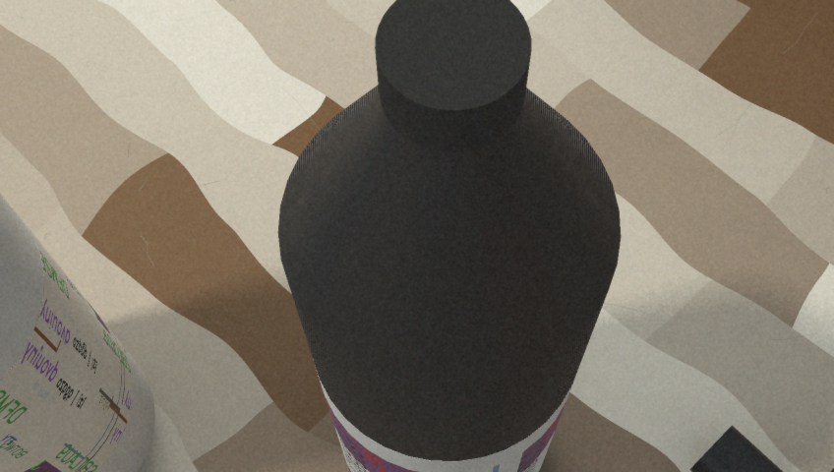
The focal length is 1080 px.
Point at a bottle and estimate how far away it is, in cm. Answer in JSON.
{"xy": [448, 249], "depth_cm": 23.4}
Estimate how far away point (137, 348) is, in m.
0.510
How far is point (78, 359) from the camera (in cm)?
39.0
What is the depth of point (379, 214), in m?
0.235
